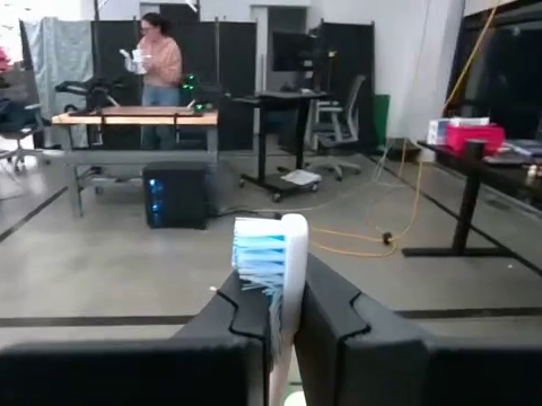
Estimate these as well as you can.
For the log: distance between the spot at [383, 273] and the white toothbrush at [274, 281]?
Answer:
About 2.39 m
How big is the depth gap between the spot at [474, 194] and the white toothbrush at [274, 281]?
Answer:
About 2.35 m
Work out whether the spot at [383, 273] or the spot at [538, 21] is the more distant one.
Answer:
The spot at [538, 21]
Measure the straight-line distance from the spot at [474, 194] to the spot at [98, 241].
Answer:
About 2.55 m
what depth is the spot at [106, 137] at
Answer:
About 2.81 m
